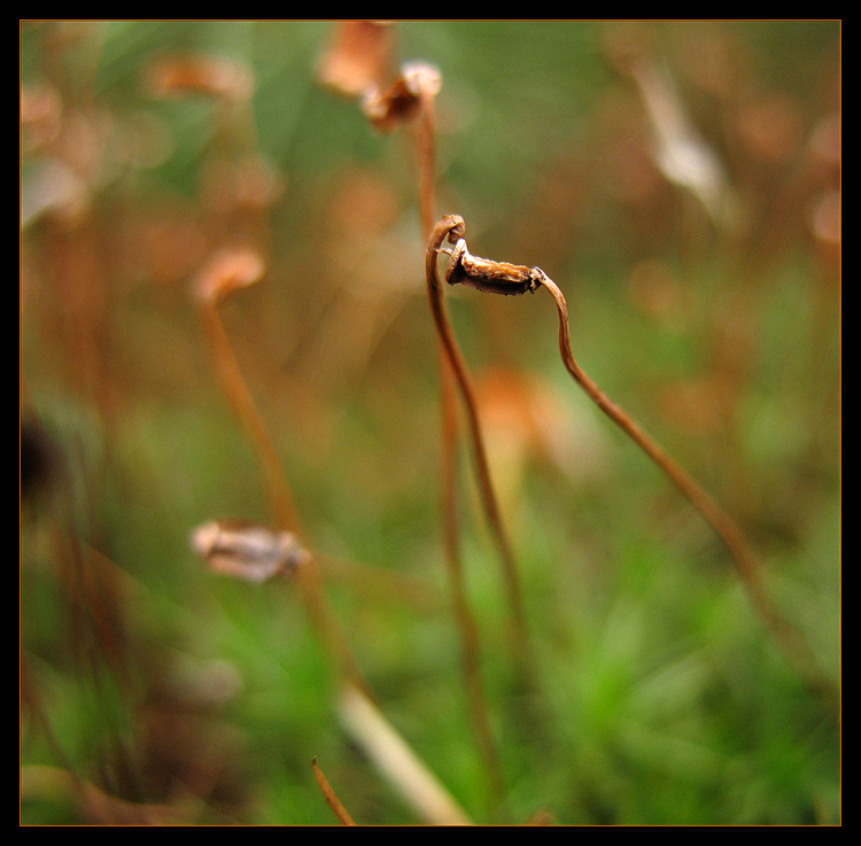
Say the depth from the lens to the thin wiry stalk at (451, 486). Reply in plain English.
Roughly 4.1 centimeters from the viewpoint.
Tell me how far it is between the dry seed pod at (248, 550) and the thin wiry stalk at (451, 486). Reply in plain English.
roughly 0.9 centimeters
